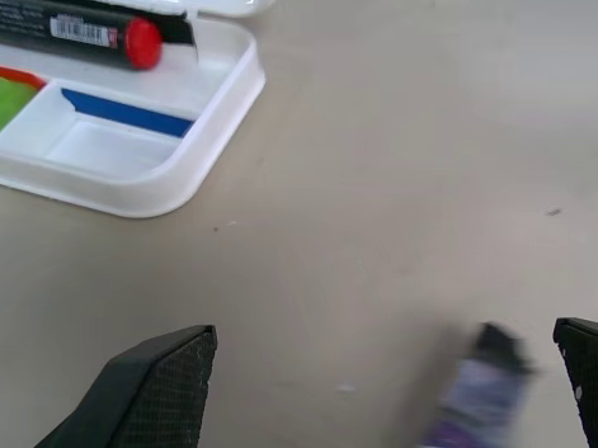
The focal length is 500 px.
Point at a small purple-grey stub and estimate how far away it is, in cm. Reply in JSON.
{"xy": [472, 411], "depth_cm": 13.4}
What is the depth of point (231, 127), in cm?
20.0
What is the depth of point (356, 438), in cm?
13.2
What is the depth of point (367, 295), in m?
0.158
